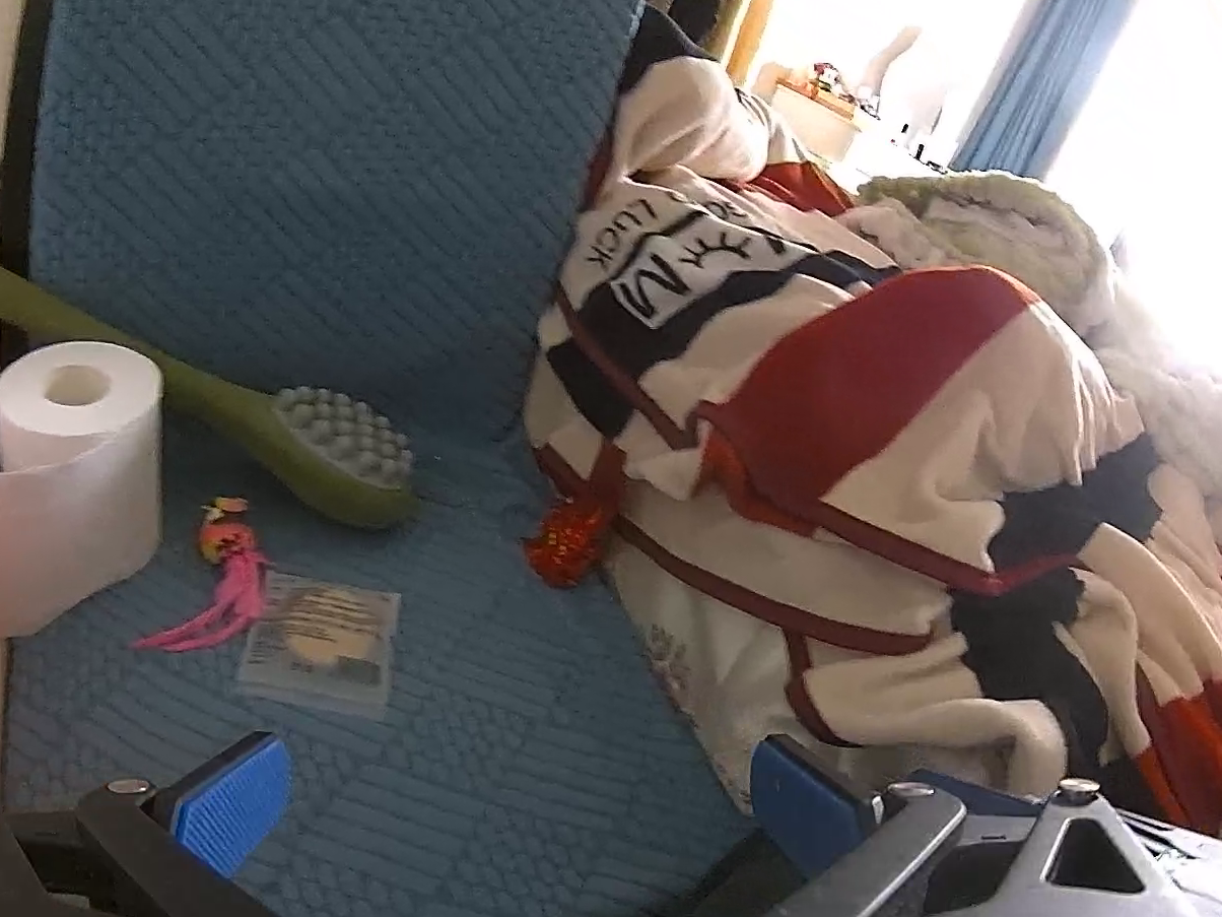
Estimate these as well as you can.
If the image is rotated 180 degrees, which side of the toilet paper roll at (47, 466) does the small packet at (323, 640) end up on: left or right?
left
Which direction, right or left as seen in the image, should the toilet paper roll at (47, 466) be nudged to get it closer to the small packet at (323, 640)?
right
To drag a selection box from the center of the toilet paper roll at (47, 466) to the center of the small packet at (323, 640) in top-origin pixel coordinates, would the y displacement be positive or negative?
positive
